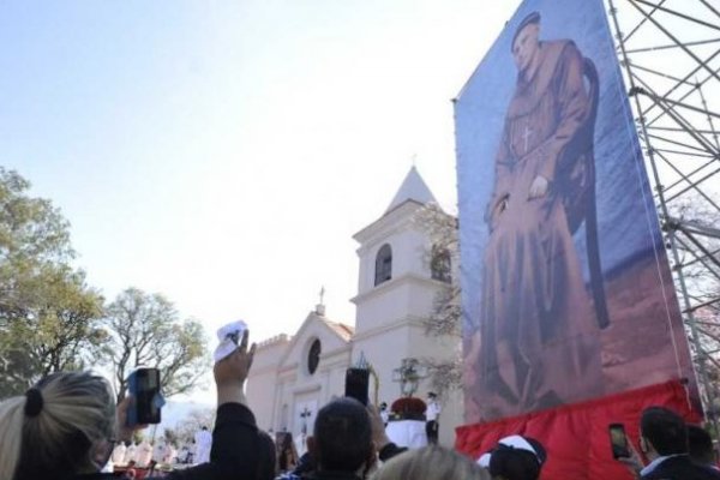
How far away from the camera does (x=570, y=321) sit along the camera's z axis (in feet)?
21.9

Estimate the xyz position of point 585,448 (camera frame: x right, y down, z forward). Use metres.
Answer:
(2.39, 2.21, 5.72)

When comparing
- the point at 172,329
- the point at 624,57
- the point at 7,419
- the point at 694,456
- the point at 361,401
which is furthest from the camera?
the point at 172,329

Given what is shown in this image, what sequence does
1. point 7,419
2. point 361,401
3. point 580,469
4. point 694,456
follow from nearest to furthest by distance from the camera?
1. point 7,419
2. point 361,401
3. point 694,456
4. point 580,469

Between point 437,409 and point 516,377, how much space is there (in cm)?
595

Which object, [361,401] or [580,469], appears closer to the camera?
[361,401]

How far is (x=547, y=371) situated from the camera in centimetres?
702

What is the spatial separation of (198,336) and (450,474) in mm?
33875

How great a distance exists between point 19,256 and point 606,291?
14690 mm

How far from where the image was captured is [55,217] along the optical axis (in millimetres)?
15891

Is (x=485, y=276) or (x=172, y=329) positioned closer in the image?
(x=485, y=276)

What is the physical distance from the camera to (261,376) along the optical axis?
28016mm

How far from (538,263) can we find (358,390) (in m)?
5.81

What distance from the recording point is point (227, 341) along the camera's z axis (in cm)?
165

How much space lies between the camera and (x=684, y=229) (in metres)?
5.77

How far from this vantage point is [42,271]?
14641 millimetres

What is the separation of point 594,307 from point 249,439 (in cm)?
571

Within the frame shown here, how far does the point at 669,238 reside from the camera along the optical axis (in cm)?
599

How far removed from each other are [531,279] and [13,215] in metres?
14.2

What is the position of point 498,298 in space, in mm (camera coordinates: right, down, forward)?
(2212, 929, 8594)

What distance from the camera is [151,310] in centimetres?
3253

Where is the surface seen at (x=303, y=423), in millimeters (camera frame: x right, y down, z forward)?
(-2421, 7773, 22875)

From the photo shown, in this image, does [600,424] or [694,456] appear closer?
[694,456]
